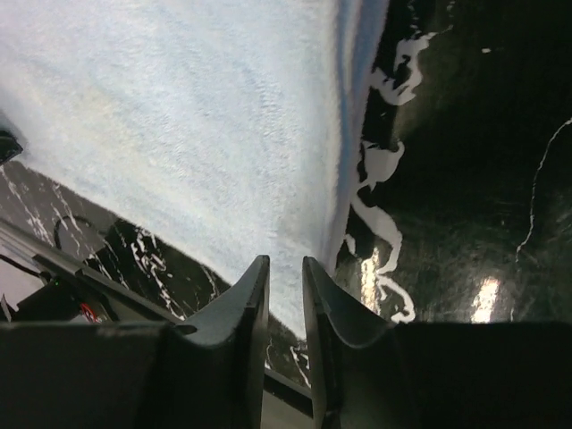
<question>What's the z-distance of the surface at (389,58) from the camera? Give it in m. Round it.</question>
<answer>0.11</answer>
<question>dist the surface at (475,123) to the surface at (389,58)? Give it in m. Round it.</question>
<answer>0.03</answer>
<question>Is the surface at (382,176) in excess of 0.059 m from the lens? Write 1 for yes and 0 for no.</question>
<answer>1</answer>
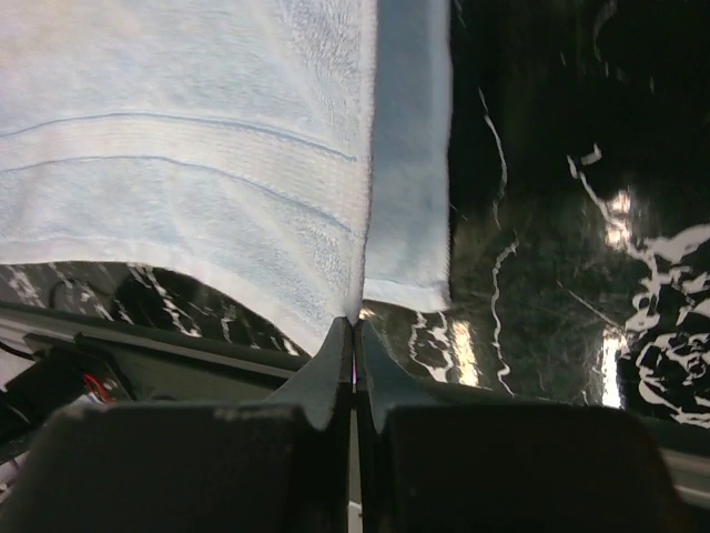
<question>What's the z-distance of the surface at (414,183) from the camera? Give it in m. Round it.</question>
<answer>0.18</answer>
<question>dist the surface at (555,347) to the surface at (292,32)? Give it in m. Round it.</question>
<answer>0.17</answer>
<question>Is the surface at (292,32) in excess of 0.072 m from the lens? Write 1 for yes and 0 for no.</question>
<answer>1</answer>
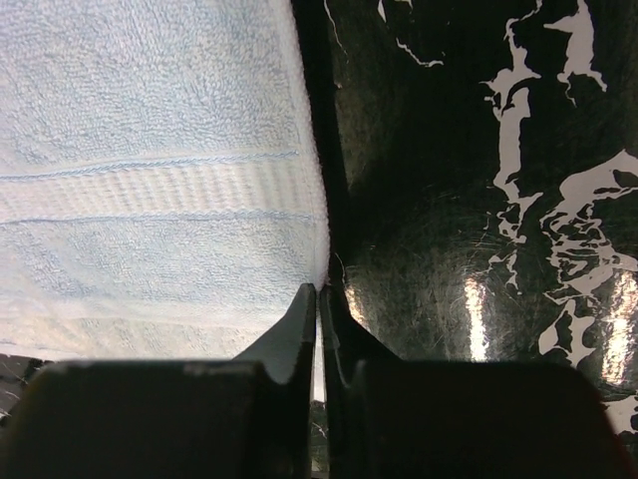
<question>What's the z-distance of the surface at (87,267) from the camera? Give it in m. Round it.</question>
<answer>0.20</answer>
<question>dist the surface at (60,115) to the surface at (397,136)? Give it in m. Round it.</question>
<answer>0.13</answer>
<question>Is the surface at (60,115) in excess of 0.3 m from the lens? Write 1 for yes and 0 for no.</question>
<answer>0</answer>
